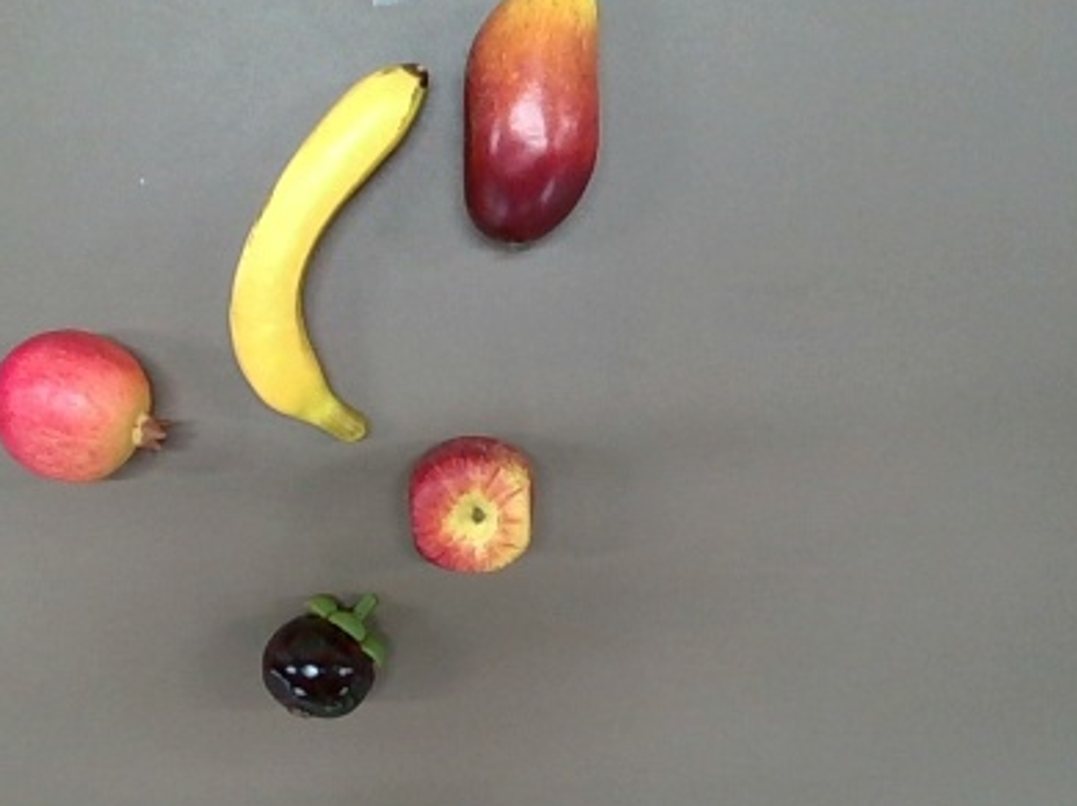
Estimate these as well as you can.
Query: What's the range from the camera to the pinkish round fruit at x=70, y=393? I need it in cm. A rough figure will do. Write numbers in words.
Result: fifty-two centimetres
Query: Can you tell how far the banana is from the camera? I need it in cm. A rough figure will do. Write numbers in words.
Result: fifty-one centimetres
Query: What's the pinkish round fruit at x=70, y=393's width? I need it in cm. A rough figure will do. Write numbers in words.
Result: eight centimetres
